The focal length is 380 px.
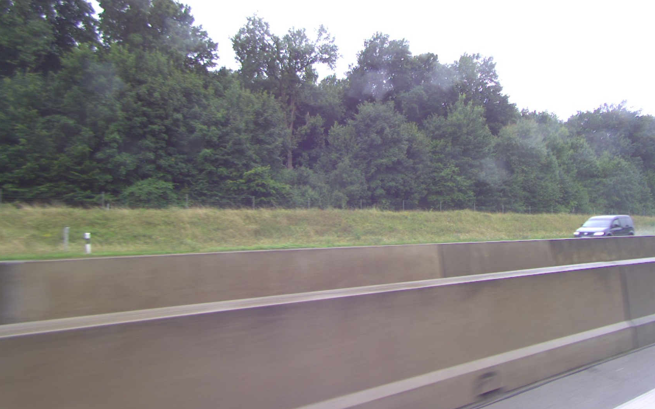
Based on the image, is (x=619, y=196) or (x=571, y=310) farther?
(x=619, y=196)

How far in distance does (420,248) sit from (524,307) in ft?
10.6

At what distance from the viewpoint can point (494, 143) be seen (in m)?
60.9

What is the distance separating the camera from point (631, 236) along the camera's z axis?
1067 cm

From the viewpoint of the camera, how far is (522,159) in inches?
2329

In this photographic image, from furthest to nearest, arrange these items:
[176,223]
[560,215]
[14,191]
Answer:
[560,215]
[14,191]
[176,223]

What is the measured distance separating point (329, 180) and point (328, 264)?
40.7 meters

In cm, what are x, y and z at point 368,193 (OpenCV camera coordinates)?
(513, -132, 4760)

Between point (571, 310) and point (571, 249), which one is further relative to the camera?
point (571, 249)

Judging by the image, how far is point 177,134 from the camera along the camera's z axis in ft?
116

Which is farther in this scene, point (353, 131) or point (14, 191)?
point (353, 131)

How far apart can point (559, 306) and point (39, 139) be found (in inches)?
1479

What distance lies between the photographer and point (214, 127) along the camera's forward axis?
3763cm

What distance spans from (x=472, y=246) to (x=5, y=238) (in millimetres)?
23175

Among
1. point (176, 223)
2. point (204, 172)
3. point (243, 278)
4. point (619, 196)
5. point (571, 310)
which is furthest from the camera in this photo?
point (619, 196)

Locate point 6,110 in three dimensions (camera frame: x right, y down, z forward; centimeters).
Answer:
(-2583, -727, 3165)

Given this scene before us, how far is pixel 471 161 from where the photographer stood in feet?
176

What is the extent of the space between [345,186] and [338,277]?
38.0m

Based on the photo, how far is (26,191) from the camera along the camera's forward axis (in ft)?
98.4

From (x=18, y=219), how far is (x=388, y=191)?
37169 millimetres

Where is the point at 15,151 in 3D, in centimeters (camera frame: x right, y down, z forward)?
(-2384, -390, 3001)

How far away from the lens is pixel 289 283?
5458 millimetres

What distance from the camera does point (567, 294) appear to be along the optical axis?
372cm
